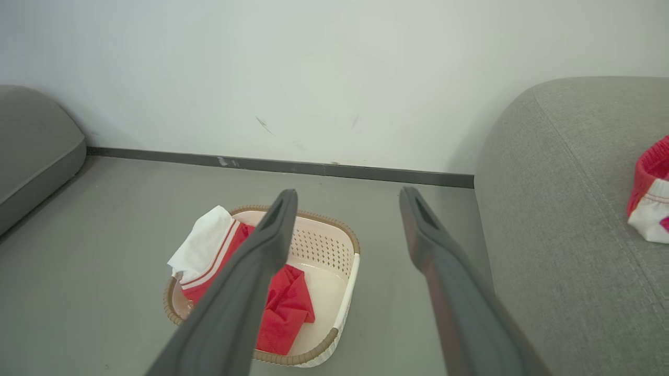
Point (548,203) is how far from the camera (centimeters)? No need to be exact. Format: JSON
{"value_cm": 28}
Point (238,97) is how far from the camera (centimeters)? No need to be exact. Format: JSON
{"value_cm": 66}
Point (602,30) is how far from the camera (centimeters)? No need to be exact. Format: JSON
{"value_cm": 38}
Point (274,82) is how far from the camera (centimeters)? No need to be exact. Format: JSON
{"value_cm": 60}
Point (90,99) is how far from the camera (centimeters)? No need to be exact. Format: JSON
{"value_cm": 82}
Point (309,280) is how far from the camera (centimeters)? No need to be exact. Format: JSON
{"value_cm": 54}
